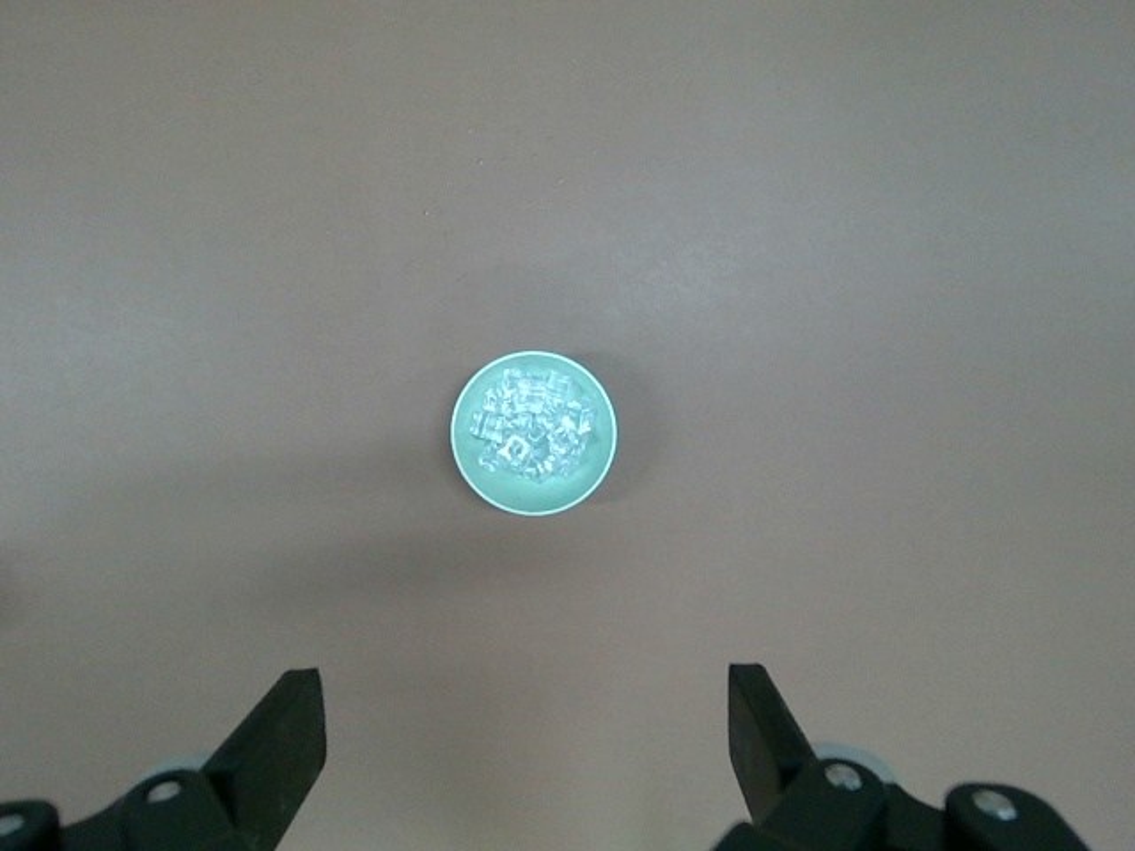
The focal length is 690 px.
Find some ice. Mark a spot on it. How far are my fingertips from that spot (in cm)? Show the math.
Where the fingertips would meet: at (526, 678), depth ≈ 16.4 cm
Ice: at (532, 429), depth ≈ 59.4 cm
Forward = object depth − fingertip depth = 59.4 − 16.4 = 43.0 cm
Right of the fingertips ≈ -2.3 cm
Down from the fingertips ≈ -5.8 cm
Distance = √(forward² + right² + down²) = √(43.0² + (-2.3)² + (-5.8)²) = 43.5 cm
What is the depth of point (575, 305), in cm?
59.7
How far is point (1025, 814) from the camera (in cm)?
9.2
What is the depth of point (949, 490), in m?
0.617
